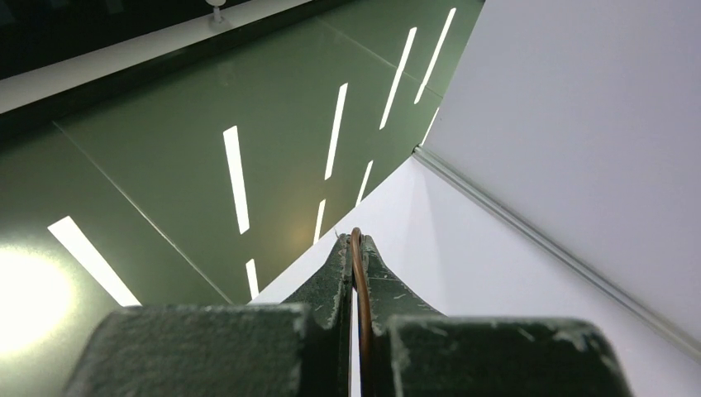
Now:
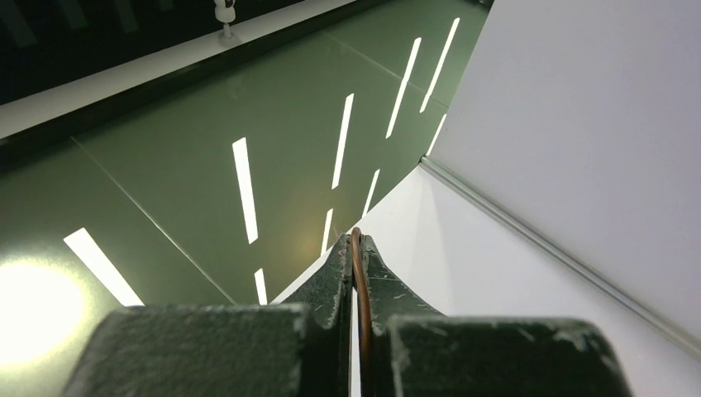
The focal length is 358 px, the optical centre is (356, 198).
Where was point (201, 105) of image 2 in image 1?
[190, 91]
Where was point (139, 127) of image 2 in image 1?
[125, 113]
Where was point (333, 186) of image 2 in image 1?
[326, 177]
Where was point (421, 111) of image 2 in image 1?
[415, 101]
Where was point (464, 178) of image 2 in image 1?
[458, 170]
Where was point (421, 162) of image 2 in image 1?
[414, 152]
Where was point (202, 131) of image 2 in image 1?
[191, 118]
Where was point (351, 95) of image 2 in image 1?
[345, 84]
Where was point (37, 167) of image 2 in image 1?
[17, 153]
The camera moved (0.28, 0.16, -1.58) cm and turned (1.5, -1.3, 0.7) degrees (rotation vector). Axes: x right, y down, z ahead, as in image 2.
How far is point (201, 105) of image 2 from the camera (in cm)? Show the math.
In image 1: (190, 91)
Lens distortion: small
Without the rotation = (190, 91) rotated by (-1.5, 1.3, -0.7) degrees = (200, 104)
Disparity in x = 200 − 201 = -1 px, too small to triangulate
Estimated depth ≈ 136.0 cm
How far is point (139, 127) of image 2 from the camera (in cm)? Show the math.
In image 1: (125, 113)
Lens distortion: small
Without the rotation = (125, 113) rotated by (-1.5, 1.3, -0.7) degrees = (137, 127)
Disparity in x = 137 − 139 = -2 px, too small to triangulate
Estimated depth ≈ 124.6 cm
